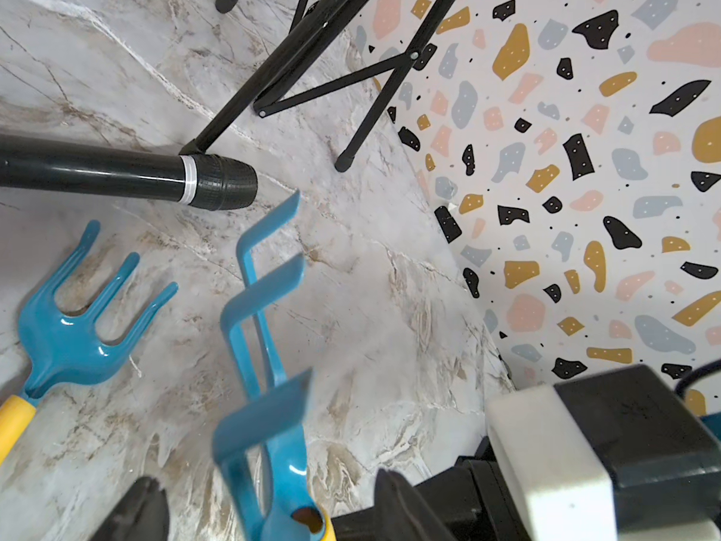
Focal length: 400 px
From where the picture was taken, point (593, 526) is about 12 cm away.
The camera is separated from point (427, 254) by 60 cm.
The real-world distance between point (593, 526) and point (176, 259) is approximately 29 cm.
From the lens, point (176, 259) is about 31 cm away.
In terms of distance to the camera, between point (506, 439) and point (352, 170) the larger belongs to point (352, 170).
